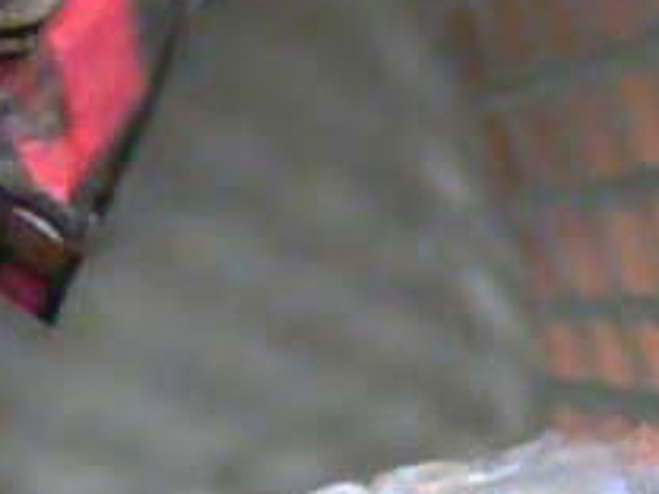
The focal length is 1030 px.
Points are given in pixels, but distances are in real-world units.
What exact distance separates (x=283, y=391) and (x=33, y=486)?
7.9 cm

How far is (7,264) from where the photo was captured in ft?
0.942

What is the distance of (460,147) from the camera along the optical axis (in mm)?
334

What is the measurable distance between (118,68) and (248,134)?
50mm

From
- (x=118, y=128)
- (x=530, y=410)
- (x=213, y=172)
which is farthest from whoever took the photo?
(x=530, y=410)

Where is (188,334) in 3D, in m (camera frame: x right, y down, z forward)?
(-0.042, 0.027, 0.317)

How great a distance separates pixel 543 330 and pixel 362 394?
6.3cm

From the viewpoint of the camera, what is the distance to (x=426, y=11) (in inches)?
12.91

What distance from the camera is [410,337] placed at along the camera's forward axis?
0.337m

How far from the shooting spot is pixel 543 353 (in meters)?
0.338

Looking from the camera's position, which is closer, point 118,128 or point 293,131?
point 118,128

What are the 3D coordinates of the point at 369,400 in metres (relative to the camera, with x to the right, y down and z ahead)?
(0.013, 0.050, 0.333)

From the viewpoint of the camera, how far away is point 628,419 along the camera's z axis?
0.306 m

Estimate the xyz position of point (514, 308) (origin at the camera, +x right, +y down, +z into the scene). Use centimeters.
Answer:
(6.2, 2.1, 34.0)

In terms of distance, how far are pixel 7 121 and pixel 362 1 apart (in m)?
0.116

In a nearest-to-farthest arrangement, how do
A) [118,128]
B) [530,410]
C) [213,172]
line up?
[118,128] → [213,172] → [530,410]

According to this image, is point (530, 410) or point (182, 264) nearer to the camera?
point (182, 264)

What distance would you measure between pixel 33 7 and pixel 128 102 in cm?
3.4

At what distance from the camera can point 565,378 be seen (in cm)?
33.2

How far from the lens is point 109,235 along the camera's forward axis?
0.311 metres

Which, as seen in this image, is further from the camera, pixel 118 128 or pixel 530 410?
pixel 530 410

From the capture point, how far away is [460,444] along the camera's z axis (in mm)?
341

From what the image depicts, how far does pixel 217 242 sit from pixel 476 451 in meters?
0.112
